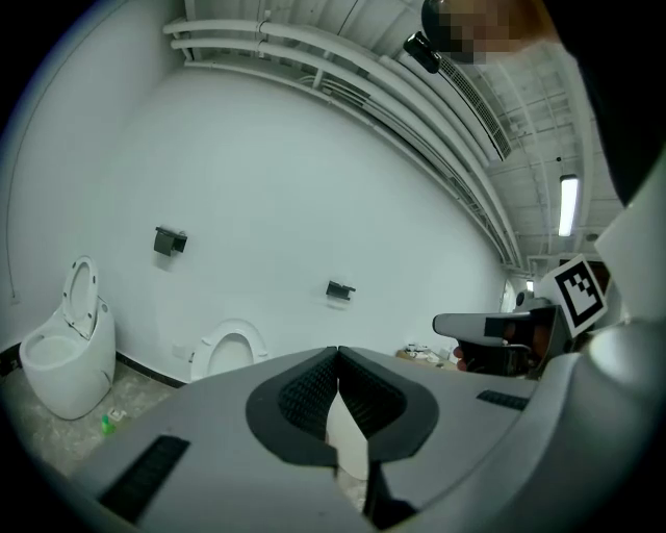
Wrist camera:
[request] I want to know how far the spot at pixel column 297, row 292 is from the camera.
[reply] It's 100.5 centimetres away.
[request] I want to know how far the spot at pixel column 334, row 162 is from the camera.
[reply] It's 104.3 centimetres away.
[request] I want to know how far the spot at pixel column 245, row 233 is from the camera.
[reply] It's 86.8 centimetres away.
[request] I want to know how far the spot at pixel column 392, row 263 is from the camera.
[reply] It's 127.9 centimetres away.
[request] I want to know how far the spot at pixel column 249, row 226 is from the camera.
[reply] It's 87.4 centimetres away.
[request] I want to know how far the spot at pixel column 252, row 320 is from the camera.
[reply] It's 90.6 centimetres away.
